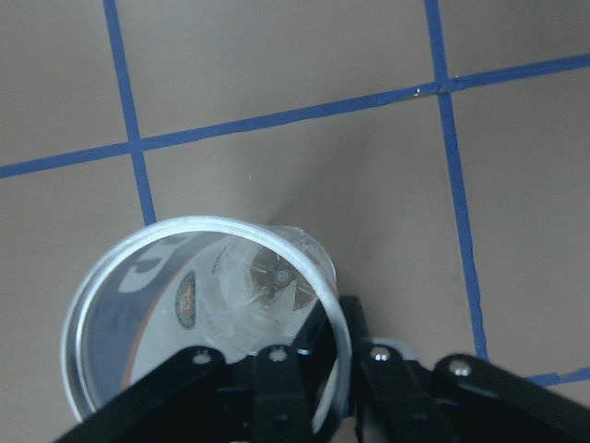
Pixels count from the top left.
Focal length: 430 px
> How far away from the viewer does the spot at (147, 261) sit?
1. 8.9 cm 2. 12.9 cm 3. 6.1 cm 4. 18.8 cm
4
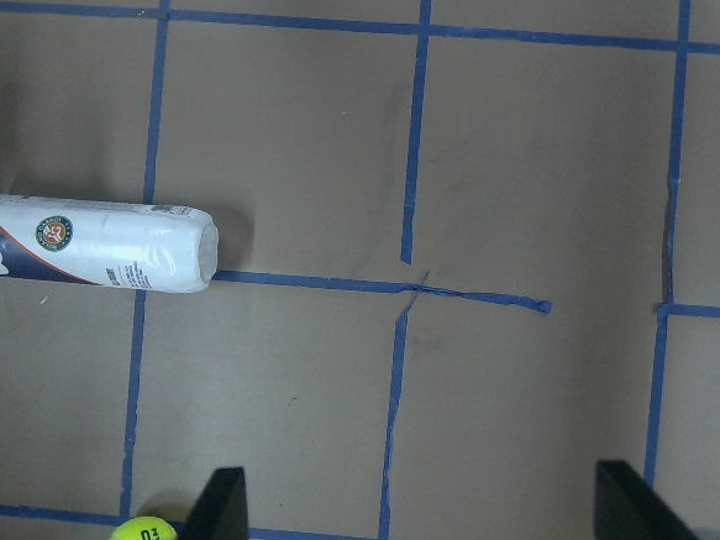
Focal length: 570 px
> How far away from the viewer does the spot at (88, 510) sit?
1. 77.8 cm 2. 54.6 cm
2
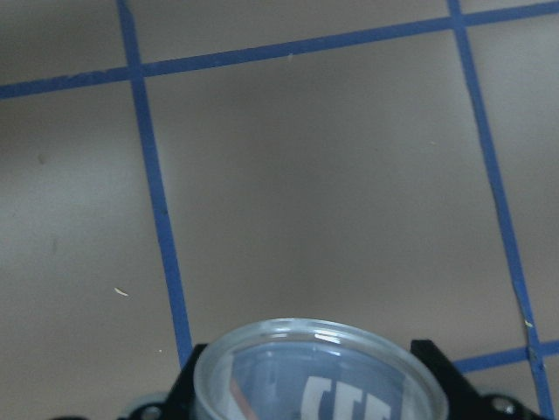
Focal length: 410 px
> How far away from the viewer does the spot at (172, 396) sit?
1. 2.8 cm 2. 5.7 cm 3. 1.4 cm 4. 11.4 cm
4
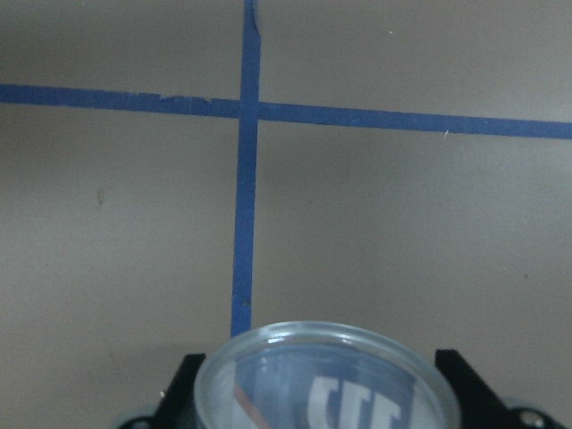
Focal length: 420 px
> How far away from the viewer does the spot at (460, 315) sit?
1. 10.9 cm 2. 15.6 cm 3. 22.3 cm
3
